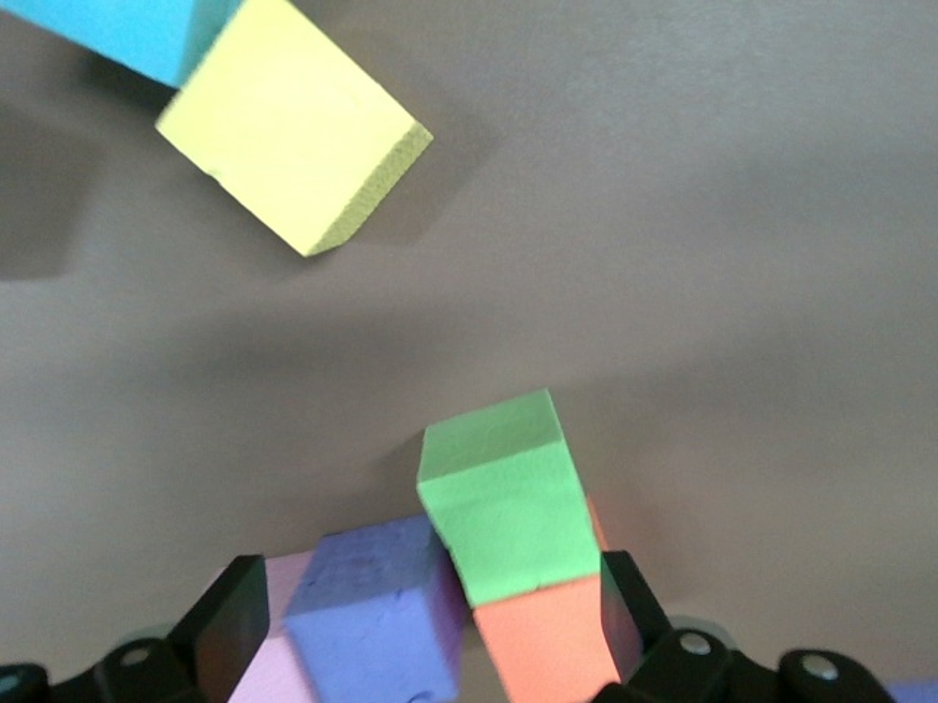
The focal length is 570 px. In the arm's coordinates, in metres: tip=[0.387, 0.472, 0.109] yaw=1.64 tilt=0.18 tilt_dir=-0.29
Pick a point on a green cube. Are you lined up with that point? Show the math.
Green cube: at (500, 489)
Going straight down, the gripper lands at: (451, 470)
Error right in the image ≈ 0.019 m
Error up in the image ≈ -0.005 m
Image right, in the arm's axes = (cos(yaw), sin(yaw)) = (cos(1.64), sin(1.64)) = (-0.069, 0.998)
Image up, in the arm's axes = (-sin(yaw), cos(yaw)) = (-0.998, -0.069)
Move = error right × image right + error up × image up = 0.019 × (-0.069, 0.998) + (-0.005) × (-0.998, -0.069) = (0.004, 0.019) m
New position = tip + move = (0.387, 0.472) + (0.004, 0.019) = (0.391, 0.491) m
Length of the move = √(0.004² + 0.019²) = 0.019 m
Lined up (within 0.02 m)? 0.019 < 0.02, so yes
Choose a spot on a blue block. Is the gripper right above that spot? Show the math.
Blue block: at (375, 614)
Going straight down, the gripper lands at: (451, 470)
Error right in the image ≈ -0.032 m
Error up in the image ≈ -0.063 m
Image right, in the arm's axes = (cos(yaw), sin(yaw)) = (cos(1.64), sin(1.64)) = (-0.069, 0.998)
Image up, in the arm's axes = (-sin(yaw), cos(yaw)) = (-0.998, -0.069)
Move = error right × image right + error up × image up = -0.032 × (-0.069, 0.998) + (-0.063) × (-0.998, -0.069) = (0.065, -0.028) m
New position = tip + move = (0.387, 0.472) + (0.065, -0.028) = (0.452, 0.444) m
Length of the move = √(0.065² + (-0.028)²) = 0.071 m
Lined up (within 0.02 m)? 0.071 ≥ 0.02, so no
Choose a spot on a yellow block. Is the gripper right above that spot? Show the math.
Yellow block: at (279, 116)
Going straight down, the gripper lands at: (451, 470)
Error right in the image ≈ -0.052 m
Error up in the image ≈ 0.127 m
Image right, in the arm's axes = (cos(yaw), sin(yaw)) = (cos(1.64), sin(1.64)) = (-0.069, 0.998)
Image up, in the arm's axes = (-sin(yaw), cos(yaw)) = (-0.998, -0.069)
Move = error right × image right + error up × image up = -0.052 × (-0.069, 0.998) + 0.127 × (-0.998, -0.069) = (-0.123, -0.061) m
New position = tip + move = (0.387, 0.472) + (-0.123, -0.061) = (0.264, 0.411) m
Length of the move = √((-0.123)² + (-0.061)²) = 0.137 m
Lined up (within 0.02 m)? 0.137 ≥ 0.02, so no
